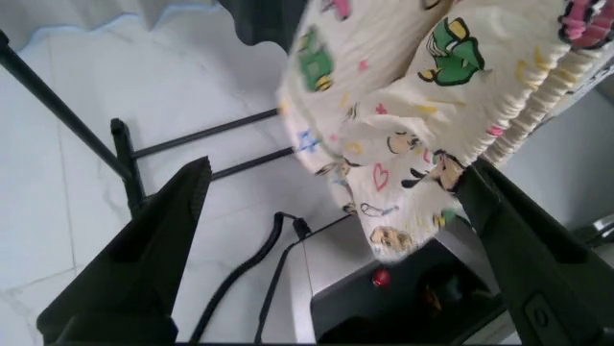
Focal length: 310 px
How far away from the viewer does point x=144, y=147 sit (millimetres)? It's 878 mm away.
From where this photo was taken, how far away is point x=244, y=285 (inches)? I'd estimate 29.3 in.
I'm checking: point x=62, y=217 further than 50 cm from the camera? Yes
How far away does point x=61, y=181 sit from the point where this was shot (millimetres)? Depth: 813 mm.
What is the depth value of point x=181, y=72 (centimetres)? About 100.9 cm.
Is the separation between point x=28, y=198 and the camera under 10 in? No
